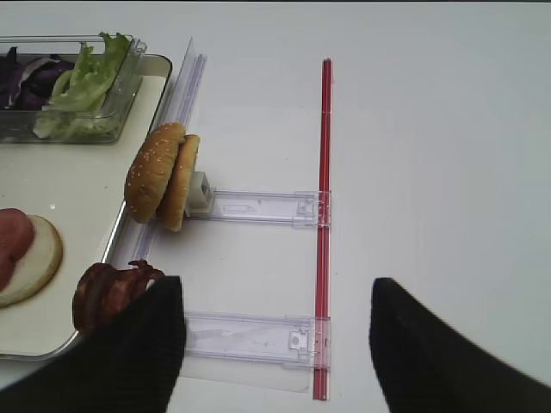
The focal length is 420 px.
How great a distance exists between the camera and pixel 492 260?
1.070 ft

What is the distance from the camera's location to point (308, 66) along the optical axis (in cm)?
47.9

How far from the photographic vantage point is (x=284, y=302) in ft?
1.031

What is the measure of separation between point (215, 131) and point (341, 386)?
0.264 m

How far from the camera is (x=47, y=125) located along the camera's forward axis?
0.405 meters

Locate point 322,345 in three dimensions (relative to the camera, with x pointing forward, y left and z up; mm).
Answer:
(293, -31, -106)

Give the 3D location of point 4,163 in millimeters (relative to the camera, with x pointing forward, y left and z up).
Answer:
(410, 264, 29)

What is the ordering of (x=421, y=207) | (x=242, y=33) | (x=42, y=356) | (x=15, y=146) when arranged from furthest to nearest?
(x=242, y=33) > (x=15, y=146) > (x=421, y=207) > (x=42, y=356)

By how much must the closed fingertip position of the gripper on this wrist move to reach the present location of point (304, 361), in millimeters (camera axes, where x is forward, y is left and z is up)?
(169, -18, -82)

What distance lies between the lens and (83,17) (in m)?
0.559

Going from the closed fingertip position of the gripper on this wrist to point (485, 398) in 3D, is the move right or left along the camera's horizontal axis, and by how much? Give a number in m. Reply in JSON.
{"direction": "right", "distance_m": 0.031}

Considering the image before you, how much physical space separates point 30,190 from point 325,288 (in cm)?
28.2

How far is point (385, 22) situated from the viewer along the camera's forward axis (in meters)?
0.522

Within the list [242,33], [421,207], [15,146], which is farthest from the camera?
[242,33]

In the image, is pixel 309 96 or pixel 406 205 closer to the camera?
pixel 406 205

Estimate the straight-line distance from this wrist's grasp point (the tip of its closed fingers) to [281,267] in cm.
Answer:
21.4

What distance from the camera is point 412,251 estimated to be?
33.3 centimetres

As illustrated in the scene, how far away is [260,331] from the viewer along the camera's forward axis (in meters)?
0.302

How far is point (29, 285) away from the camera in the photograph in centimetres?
31.8

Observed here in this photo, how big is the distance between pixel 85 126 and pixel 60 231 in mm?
105

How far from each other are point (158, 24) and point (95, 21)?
8.7 cm

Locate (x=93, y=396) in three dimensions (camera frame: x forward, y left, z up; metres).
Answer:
(0.066, 0.029, -0.032)

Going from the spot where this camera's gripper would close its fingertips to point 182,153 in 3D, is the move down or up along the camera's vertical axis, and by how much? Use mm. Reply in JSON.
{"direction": "up", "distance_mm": 63}

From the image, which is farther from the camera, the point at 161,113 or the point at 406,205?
the point at 161,113

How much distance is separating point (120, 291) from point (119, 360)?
0.690 ft

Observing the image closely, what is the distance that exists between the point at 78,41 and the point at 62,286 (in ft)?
0.915
